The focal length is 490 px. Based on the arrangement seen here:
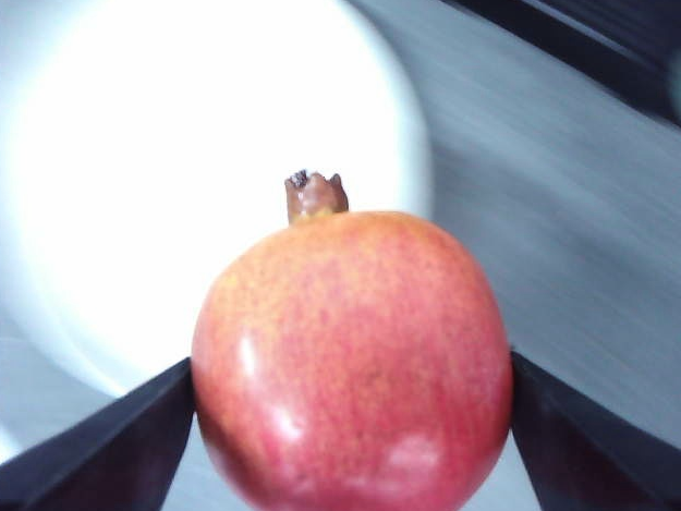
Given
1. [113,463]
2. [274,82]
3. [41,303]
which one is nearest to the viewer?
[113,463]

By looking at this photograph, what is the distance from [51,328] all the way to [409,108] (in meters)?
0.211

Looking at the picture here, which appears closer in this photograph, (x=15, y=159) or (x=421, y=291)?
(x=421, y=291)

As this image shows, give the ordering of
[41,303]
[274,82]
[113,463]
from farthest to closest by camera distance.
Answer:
[41,303]
[274,82]
[113,463]

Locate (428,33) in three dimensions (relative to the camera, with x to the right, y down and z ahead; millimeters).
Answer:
(40, -100, 222)

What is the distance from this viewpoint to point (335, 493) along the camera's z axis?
3.49 inches

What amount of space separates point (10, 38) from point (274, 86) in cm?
15.9

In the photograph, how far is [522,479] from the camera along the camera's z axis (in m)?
0.200

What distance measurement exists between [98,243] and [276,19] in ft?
0.469

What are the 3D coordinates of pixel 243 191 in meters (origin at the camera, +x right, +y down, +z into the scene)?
(-0.047, -0.031, 0.239)

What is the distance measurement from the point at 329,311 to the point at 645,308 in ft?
0.527

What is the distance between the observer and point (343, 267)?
0.099 m

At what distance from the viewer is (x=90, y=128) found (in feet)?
0.852

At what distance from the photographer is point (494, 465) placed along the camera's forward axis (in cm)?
10.3

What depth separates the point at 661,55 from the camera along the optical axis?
0.181 meters

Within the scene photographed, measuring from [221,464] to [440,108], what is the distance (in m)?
0.175

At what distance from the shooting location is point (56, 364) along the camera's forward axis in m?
0.257

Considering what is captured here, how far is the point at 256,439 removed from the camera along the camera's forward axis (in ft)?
0.302

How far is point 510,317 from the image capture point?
0.208m

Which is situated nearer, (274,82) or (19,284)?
(274,82)

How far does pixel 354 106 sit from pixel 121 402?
17.0 centimetres

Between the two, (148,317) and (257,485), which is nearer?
(257,485)

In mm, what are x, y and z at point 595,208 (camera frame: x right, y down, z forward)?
(106, -19, 203)
